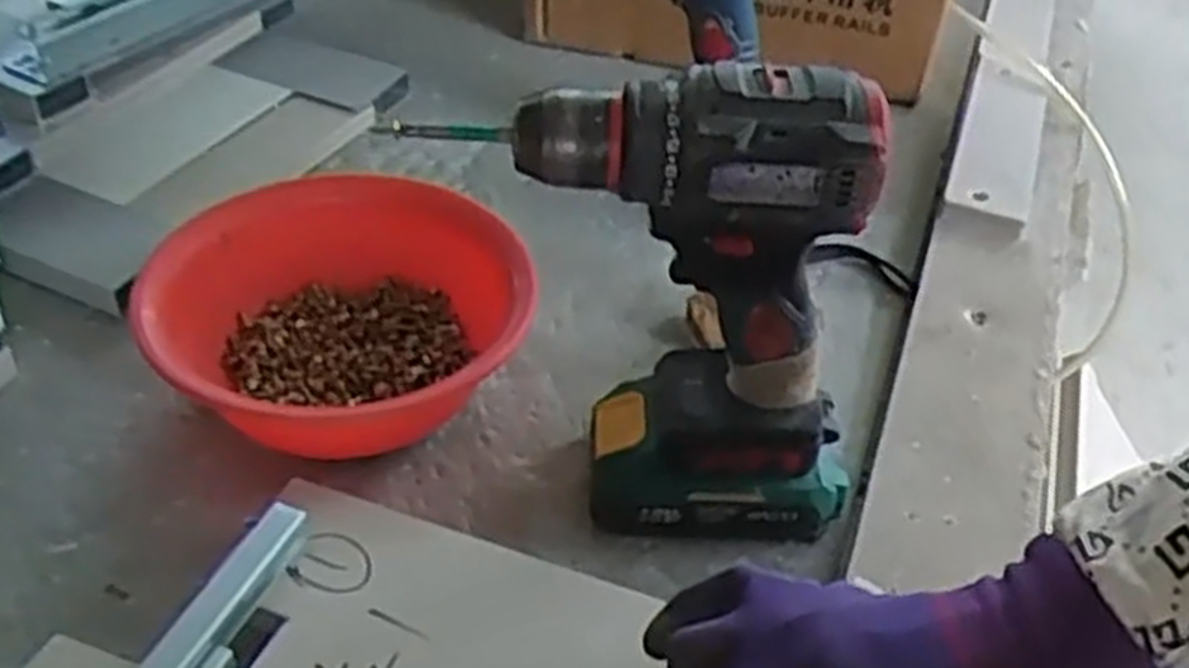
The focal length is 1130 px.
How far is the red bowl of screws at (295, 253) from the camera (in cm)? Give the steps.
Endpoints: (127, 311), (535, 311)
True size ≈ 21.3 cm
Size in pixels = 535 − 127 = 408 px
Depth = focal length × true size / size in pixels = 1130 × 21.3 / 408 = 59.0 cm
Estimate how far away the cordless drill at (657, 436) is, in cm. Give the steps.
Endpoints: (374, 130), (890, 130)
True size ≈ 22.4 cm
Size in pixels = 890 − 374 = 516 px
Depth = focal length × true size / size in pixels = 1130 × 22.4 / 516 = 49.1 cm
